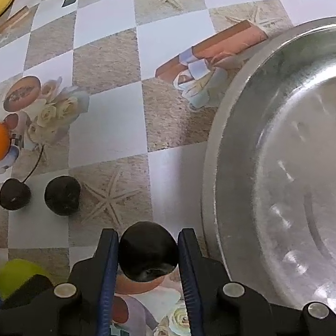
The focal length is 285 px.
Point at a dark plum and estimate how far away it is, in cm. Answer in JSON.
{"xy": [148, 251], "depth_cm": 11.5}
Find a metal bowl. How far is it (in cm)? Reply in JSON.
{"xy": [219, 142], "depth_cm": 15.0}
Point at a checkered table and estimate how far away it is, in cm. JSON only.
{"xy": [169, 41], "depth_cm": 22.0}
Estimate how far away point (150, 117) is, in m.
0.206
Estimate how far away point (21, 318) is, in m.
0.068
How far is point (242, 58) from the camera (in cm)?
19.4
